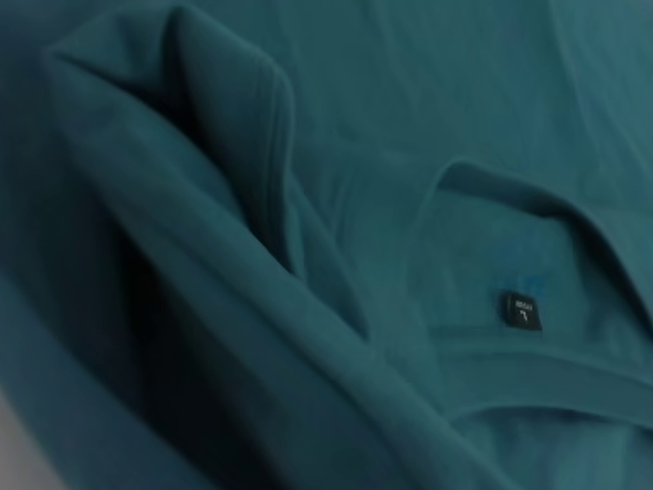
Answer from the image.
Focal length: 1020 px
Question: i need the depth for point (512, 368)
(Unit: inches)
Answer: 13.8

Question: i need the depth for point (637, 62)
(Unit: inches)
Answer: 22.4

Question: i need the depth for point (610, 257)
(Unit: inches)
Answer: 15.9

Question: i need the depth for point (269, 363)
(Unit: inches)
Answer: 9.9

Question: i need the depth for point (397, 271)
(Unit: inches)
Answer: 13.3

